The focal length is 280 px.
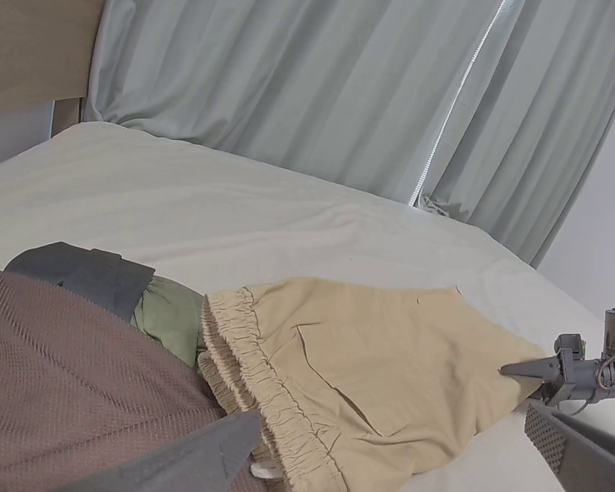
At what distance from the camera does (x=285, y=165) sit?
1.17m

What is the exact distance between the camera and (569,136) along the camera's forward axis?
1262mm

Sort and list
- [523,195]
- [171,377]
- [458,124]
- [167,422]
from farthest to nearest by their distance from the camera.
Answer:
[523,195]
[458,124]
[171,377]
[167,422]

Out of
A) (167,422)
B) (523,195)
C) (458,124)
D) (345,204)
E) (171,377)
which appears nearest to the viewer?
(167,422)

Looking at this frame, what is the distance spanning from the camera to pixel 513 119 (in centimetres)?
117.0

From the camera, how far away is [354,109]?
3.596 ft

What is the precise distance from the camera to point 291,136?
3.668ft

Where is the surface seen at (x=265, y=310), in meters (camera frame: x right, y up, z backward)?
(-0.031, -0.046, -0.208)

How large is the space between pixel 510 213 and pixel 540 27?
1.11 metres

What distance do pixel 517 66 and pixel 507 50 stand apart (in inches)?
3.83

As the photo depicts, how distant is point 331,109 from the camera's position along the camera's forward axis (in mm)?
1084

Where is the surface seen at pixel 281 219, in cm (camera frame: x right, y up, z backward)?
(-5.5, 5.5, -61.0)

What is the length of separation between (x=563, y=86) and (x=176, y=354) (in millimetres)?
2073

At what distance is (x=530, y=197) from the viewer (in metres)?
1.45

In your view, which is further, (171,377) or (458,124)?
(458,124)

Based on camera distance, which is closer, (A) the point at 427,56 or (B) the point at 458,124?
(A) the point at 427,56

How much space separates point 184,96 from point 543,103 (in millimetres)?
1760

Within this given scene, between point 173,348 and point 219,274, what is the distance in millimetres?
168

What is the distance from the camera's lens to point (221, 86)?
0.95m

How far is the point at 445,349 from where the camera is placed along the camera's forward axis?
319 millimetres

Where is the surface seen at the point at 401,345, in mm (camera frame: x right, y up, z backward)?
(109, -120, -315)

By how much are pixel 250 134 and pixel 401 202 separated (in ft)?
2.46

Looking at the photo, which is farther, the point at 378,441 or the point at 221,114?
the point at 221,114
